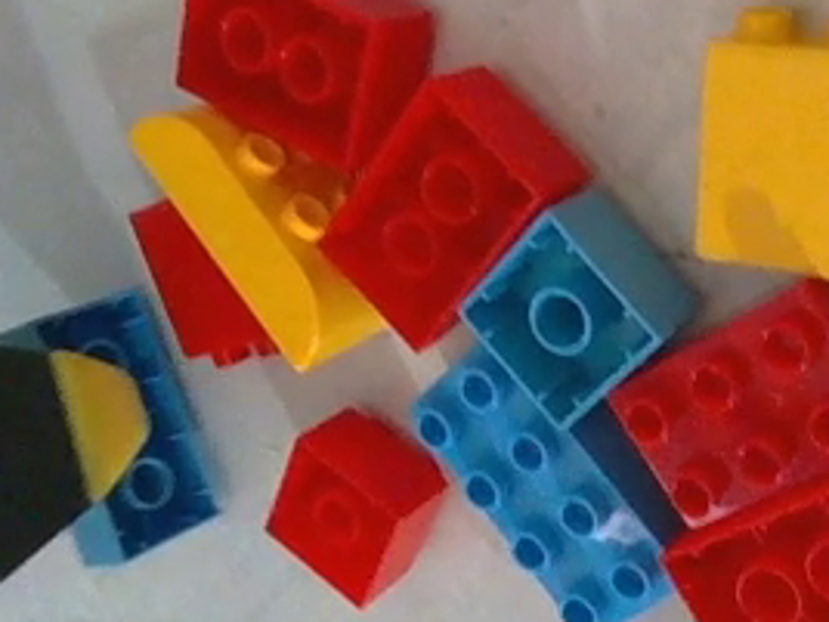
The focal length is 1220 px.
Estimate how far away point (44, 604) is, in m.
0.394
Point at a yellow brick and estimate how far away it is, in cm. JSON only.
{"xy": [802, 119], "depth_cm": 19.9}
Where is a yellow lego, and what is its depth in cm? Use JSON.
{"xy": [255, 202], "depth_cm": 24.7}
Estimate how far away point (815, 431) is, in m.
0.209
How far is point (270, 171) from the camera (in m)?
0.251
